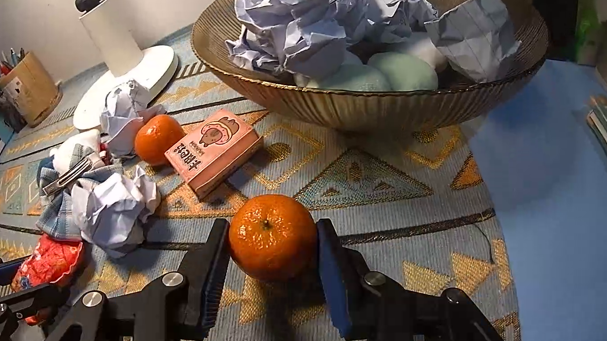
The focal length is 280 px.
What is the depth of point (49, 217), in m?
0.152
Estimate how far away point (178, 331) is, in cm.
6.3
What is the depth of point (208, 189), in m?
0.169
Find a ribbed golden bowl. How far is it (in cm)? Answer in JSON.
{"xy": [334, 108], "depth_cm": 10.7}
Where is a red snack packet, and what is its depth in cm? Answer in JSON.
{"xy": [54, 261], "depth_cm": 14.3}
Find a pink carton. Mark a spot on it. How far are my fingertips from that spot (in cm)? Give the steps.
Where the fingertips would meet: at (272, 232), depth ≈ 12.9 cm
Pink carton: at (210, 152), depth ≈ 17.1 cm
Ahead = object depth - fingertip depth = 17.1 - 12.9 = 4.2 cm
Right of the fingertips ≈ -3.8 cm
Down from the fingertips ≈ -3.9 cm
Straight-line distance = √(ahead² + right² + down²) = √(4.2² + (-3.8)² + (-3.9)²) = 6.9 cm
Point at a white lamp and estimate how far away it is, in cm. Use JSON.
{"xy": [153, 66], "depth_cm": 29.6}
